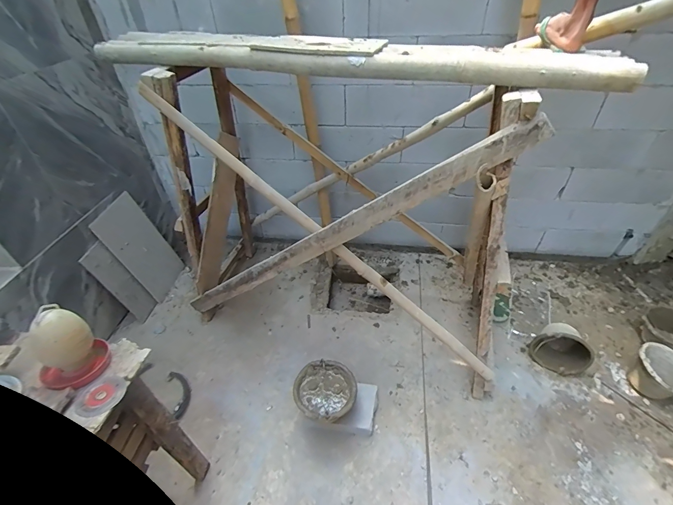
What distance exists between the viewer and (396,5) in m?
1.490

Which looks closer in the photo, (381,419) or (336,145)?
(381,419)

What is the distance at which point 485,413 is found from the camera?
1.571m

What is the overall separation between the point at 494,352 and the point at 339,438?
36.08 inches

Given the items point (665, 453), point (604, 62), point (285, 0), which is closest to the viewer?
point (604, 62)

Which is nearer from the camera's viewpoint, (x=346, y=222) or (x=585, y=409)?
(x=346, y=222)

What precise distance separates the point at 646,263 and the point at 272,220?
2.453 m

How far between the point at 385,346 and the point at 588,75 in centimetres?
142.5

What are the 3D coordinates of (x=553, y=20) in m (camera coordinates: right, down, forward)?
(0.668, -0.715, 1.055)

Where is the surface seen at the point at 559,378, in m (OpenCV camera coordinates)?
(1.097, 0.619, 1.681)

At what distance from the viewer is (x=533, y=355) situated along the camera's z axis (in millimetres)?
1754

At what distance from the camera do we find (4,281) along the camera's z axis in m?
1.338

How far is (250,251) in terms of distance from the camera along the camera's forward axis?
2.296 metres

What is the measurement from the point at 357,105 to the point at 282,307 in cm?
122.7

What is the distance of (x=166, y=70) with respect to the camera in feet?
3.930

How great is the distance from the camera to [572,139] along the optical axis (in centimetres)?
179.2

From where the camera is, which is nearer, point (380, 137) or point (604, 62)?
point (604, 62)

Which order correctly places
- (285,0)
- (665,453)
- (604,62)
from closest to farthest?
(604,62), (285,0), (665,453)

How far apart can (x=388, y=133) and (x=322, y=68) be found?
0.831 meters

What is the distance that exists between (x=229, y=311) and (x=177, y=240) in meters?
0.660

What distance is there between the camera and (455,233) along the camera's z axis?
2175 millimetres

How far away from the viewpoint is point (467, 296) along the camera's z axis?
2110mm

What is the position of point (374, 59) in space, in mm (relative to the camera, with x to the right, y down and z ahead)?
(114, -573, 1015)
